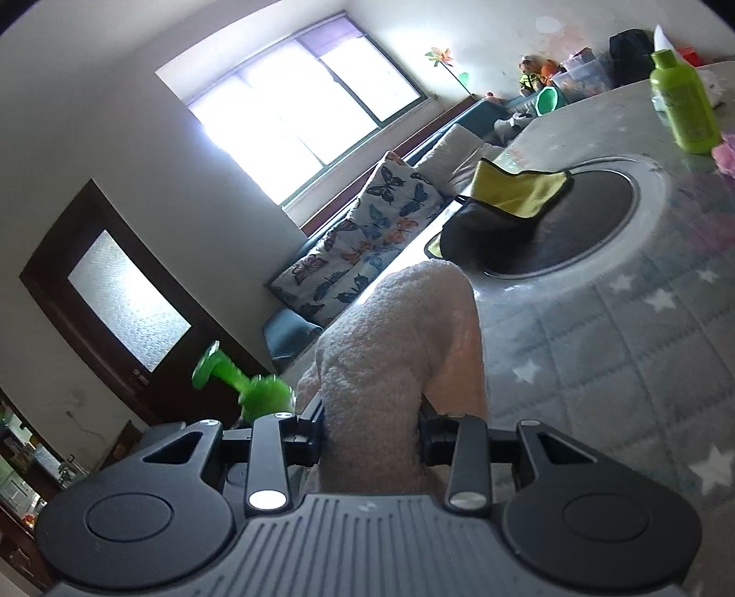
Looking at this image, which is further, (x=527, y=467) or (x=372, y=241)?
(x=372, y=241)

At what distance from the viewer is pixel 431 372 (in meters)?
0.125

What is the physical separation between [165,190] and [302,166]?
1315mm

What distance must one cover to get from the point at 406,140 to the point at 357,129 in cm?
52.0

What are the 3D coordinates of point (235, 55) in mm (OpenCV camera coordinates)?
(-1170, -2317, 2175)

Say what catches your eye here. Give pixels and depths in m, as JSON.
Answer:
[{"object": "clamped towel", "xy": [404, 349], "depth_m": 0.124}]

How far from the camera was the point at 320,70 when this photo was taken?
2622mm

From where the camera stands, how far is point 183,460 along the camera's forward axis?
69 millimetres

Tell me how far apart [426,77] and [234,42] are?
6.076 ft

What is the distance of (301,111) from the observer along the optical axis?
2.642 meters

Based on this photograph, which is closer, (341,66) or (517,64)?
(517,64)

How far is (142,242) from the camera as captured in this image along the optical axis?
174.7 cm

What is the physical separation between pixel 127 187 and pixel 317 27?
2492 millimetres

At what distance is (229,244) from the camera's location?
1.927 m

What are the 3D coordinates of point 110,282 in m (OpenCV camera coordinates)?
(-1.838, -0.256, 1.917)

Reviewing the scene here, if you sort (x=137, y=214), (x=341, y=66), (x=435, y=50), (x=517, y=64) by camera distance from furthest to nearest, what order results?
1. (x=341, y=66)
2. (x=435, y=50)
3. (x=517, y=64)
4. (x=137, y=214)

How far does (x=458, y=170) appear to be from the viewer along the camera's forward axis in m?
2.040

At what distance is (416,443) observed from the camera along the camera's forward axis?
97mm
